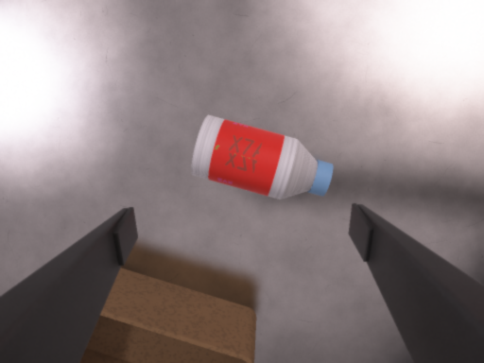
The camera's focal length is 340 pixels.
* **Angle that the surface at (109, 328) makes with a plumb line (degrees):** 90
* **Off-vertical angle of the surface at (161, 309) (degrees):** 0
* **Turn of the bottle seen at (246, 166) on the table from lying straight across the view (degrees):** 15
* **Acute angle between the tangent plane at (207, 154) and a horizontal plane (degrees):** 8
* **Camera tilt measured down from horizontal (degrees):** 82
